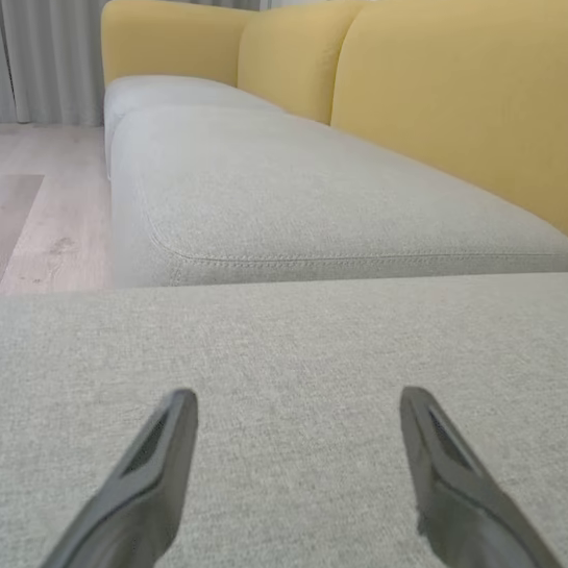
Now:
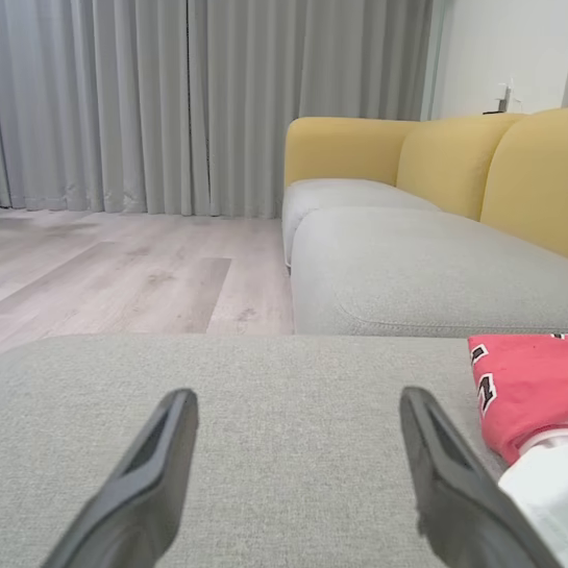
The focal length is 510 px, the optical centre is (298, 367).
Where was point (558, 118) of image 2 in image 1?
[412, 2]
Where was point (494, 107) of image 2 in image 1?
out of view
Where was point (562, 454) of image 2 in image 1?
out of view
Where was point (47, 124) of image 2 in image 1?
out of view
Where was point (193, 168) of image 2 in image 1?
out of view
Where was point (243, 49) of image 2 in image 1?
out of view
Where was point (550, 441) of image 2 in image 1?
out of view
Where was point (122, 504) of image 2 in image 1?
on the gripper
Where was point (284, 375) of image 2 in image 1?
out of view
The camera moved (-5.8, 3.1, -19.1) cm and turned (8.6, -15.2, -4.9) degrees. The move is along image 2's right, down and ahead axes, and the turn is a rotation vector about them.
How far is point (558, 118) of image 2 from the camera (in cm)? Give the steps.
Match in image 1: (412, 2)
Lens distortion: too large to triangulate
Depth ≈ 130.6 cm
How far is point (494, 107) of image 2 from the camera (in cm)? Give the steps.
Match in image 1: out of view, so can't triangulate
Depth ≈ 232.8 cm
